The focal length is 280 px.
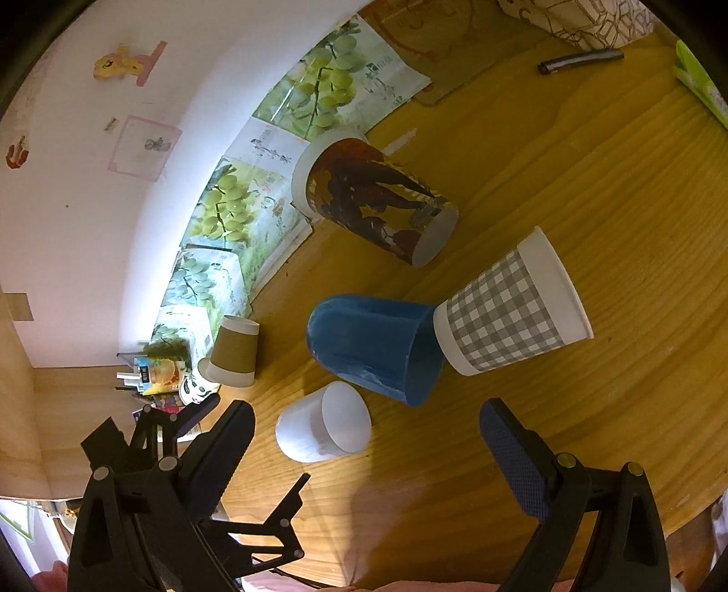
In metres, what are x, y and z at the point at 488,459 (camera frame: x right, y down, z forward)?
(0.094, 0.108, 0.187)

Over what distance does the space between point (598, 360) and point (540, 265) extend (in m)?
0.10

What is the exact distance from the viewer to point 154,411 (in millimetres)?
180

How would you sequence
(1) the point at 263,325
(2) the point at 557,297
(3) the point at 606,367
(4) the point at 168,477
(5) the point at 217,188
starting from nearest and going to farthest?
(4) the point at 168,477, (2) the point at 557,297, (3) the point at 606,367, (5) the point at 217,188, (1) the point at 263,325

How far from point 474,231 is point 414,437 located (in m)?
0.18

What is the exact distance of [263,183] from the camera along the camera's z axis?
312mm

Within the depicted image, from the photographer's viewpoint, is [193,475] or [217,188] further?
[217,188]

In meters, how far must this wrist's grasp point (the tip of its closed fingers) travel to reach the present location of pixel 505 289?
0.09

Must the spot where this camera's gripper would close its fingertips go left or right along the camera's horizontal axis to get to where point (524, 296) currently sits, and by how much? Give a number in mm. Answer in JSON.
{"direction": "right", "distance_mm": 75}

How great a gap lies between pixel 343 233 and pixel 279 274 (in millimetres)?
110

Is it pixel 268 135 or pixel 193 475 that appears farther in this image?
pixel 268 135

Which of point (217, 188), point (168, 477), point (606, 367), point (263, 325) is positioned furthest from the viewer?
point (263, 325)

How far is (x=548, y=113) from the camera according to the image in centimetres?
14.9

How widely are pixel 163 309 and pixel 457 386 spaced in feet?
1.63

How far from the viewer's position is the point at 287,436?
0.24m

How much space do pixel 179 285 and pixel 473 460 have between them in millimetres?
475

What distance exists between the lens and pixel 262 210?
354mm

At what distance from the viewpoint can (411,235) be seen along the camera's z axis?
6.68 inches

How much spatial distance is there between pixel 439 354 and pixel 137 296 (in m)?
0.47

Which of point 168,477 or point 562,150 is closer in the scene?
point 168,477

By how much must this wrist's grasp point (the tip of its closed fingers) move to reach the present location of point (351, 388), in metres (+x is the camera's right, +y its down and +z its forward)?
(-0.017, 0.025, 0.123)

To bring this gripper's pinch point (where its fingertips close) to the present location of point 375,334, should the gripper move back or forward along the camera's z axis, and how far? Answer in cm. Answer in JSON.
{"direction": "forward", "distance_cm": 5.0}

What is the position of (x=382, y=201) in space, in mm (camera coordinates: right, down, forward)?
(9, -78, 172)

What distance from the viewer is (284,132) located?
25.6cm

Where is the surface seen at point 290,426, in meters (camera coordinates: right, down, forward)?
(-0.072, 0.097, 0.240)

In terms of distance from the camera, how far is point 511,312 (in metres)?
0.13

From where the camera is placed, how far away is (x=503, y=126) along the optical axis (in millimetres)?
175
